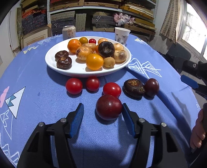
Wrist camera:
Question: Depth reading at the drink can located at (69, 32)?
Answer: 10.6 inches, roughly.

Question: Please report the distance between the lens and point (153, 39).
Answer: Somewhere near 48.9 inches.

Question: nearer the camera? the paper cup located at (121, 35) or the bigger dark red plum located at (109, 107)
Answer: The closer one is the bigger dark red plum.

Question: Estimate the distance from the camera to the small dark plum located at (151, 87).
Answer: 5.4 inches from the camera.

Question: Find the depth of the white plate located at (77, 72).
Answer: Looks like 5.1 inches.

